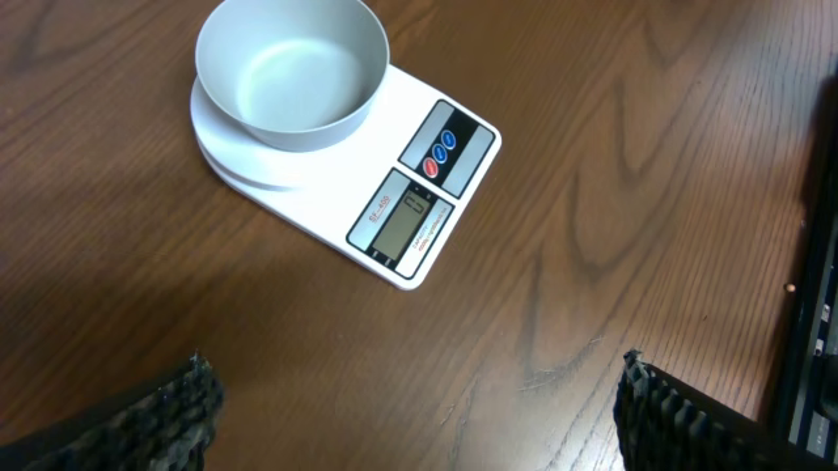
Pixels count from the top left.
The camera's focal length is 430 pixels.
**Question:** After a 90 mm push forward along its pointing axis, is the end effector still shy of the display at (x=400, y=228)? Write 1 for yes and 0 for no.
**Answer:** 1

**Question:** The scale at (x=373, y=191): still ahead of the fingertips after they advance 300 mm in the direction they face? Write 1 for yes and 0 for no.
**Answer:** 0

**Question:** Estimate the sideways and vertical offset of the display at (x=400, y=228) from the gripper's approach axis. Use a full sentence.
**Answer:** The sideways and vertical offset from the gripper's axis to the display at (x=400, y=228) is 16 mm to the left and 59 mm down.

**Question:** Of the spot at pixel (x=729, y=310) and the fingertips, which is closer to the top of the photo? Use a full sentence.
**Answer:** The spot at pixel (x=729, y=310) is nearer the top of the photo than the fingertips.

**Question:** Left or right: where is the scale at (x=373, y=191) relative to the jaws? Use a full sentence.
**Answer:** In this image, the scale at (x=373, y=191) sits on the gripper's left.

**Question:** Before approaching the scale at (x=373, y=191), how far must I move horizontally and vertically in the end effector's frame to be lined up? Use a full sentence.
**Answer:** Aligning the claw with the scale at (x=373, y=191) in gripper coordinates takes 35 mm to the left and 37 mm down.

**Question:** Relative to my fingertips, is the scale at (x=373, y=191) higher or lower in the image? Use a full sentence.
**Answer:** In the image, the scale at (x=373, y=191) appears higher than the fingertips.

